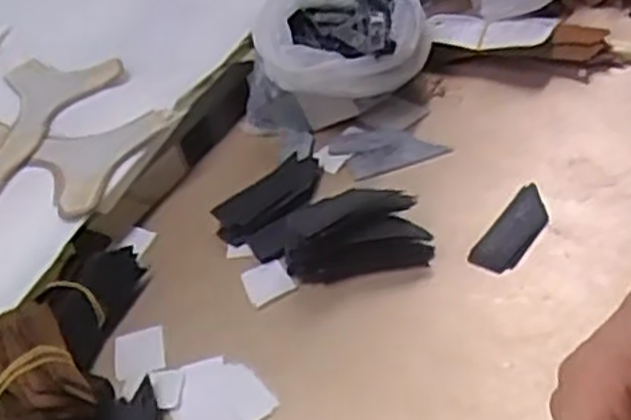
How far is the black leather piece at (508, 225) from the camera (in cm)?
48.8
